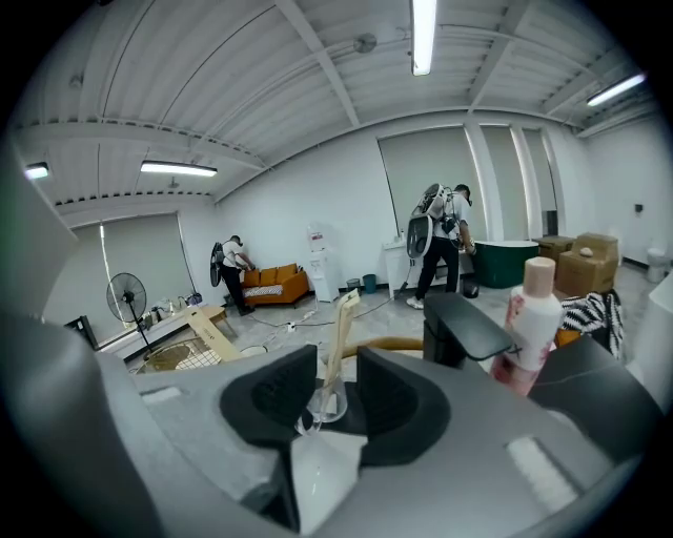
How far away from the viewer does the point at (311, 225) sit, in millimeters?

about 2531 mm

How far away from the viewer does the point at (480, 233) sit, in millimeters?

about 2102 mm

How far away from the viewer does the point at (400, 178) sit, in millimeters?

about 2288 mm

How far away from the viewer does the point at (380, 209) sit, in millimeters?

about 2427 mm

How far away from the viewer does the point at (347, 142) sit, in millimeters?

about 2286 mm

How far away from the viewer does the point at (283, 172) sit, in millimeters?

about 2750 mm

